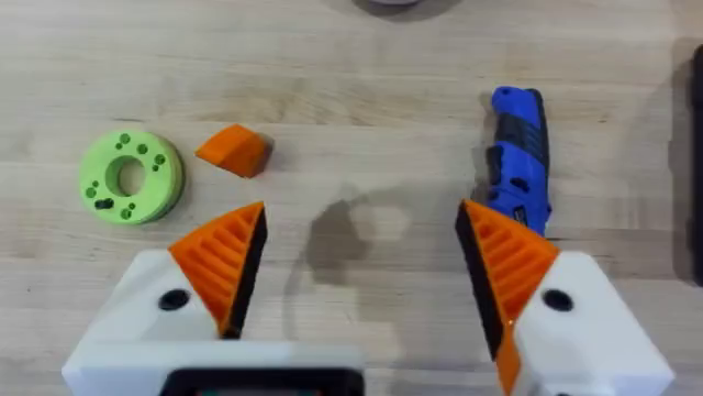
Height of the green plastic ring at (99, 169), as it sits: 1.1 inches
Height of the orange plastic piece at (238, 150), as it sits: 3.4 inches
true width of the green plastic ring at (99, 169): 3.6 inches
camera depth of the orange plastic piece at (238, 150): 12.7 inches
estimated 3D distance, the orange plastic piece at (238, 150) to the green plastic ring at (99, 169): 5.8 inches
